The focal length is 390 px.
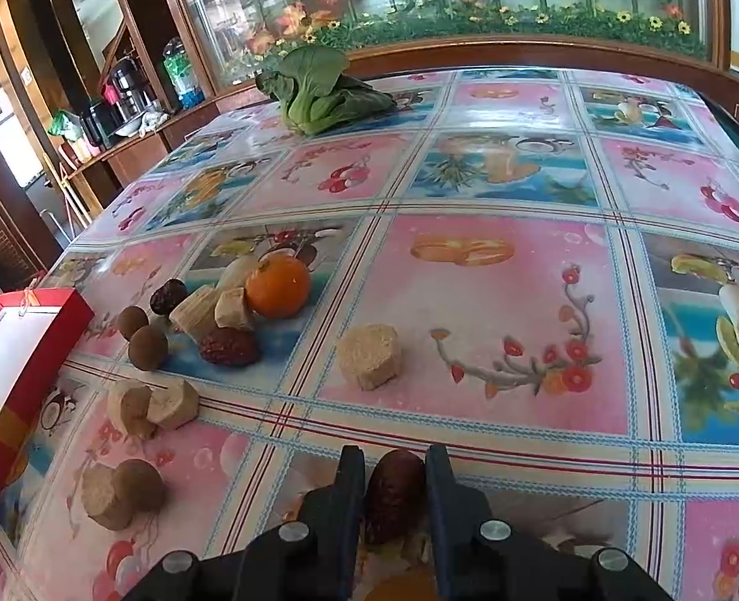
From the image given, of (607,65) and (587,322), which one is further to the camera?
(607,65)

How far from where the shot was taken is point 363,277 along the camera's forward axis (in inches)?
7.78

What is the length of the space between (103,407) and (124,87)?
187.4 centimetres

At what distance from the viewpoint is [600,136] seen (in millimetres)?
272

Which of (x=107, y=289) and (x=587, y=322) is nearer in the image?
(x=587, y=322)

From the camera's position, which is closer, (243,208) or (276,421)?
(276,421)

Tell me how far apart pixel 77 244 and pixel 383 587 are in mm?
512

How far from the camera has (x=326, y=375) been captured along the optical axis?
0.16 meters

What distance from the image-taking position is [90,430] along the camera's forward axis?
0.568 ft

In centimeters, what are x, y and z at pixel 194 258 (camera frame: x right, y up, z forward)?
(-12.9, 3.4, 26.7)

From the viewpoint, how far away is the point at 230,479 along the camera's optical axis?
5.25 inches

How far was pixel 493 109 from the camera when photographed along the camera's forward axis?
35.2 cm

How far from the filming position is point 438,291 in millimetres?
178

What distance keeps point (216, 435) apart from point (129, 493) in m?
0.05

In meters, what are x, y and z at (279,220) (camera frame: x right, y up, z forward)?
(-0.063, 0.057, 0.267)

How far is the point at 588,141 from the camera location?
10.49 inches

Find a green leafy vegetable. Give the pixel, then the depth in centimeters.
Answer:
(322, 90), 36.2 centimeters

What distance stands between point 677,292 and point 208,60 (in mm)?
1591
